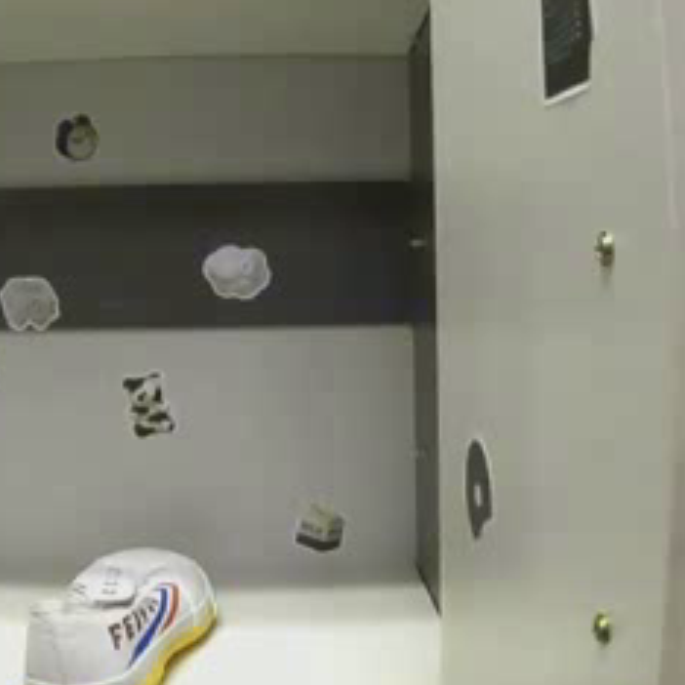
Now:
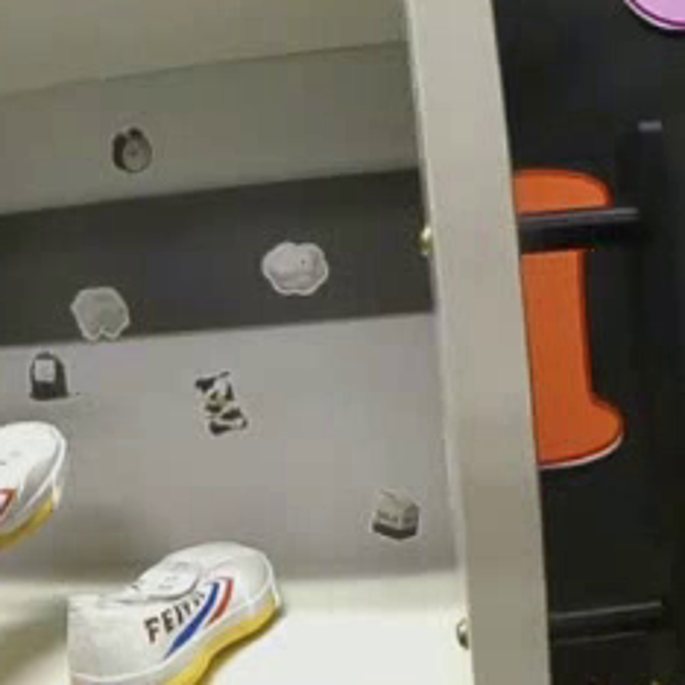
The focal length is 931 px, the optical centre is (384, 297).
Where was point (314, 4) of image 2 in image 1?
[295, 7]
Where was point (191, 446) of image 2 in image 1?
[114, 448]
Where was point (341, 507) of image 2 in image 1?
[265, 517]
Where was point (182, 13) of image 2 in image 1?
[165, 0]
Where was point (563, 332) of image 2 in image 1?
hidden
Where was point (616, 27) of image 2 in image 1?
hidden
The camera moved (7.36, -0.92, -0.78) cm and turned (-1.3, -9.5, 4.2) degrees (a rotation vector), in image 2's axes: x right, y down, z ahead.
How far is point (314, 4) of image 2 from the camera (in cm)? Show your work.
Same point in image 1: (295, 7)
Lens distortion: too large to triangulate
Depth ≈ 61.4 cm
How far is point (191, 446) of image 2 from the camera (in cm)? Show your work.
Same point in image 1: (114, 448)
Lens distortion: too large to triangulate
Depth ≈ 74.4 cm
